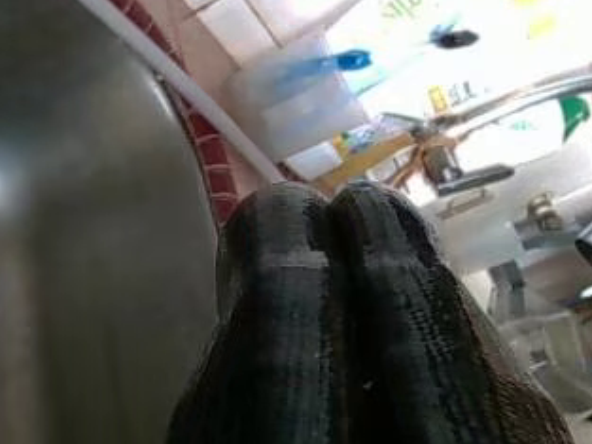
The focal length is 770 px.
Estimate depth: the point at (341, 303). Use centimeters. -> The depth is 7.4 cm.
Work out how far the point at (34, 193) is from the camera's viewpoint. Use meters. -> The point at (34, 193) sits about 0.430 m away.
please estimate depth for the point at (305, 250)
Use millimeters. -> Depth: 82 mm.
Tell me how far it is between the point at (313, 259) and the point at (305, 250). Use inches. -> Approximately 0.1 in.
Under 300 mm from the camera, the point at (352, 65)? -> no
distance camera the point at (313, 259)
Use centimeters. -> Roughly 7.9 cm.
